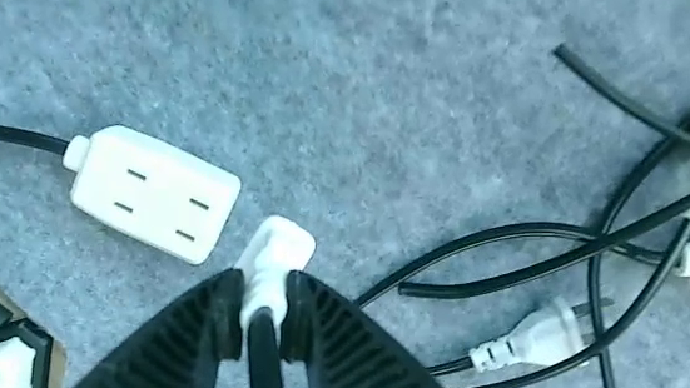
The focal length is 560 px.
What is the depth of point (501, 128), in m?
0.189
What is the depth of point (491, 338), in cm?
20.9
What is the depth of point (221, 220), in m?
0.183
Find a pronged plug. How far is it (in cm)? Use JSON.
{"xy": [540, 329], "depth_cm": 20.1}
